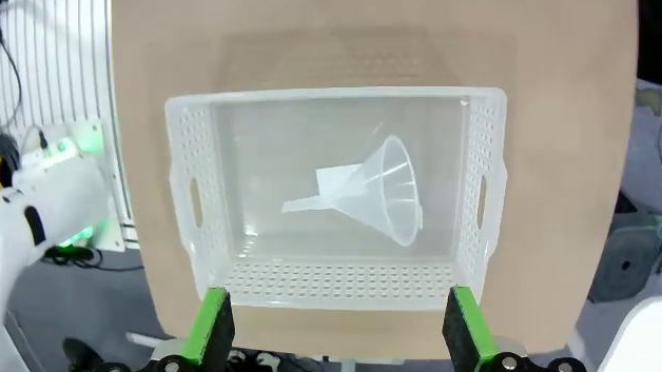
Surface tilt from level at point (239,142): 0 degrees
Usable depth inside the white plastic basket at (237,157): 0.075 metres
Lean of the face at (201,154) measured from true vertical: 3 degrees
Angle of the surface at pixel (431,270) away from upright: 6 degrees
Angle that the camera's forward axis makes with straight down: 20 degrees
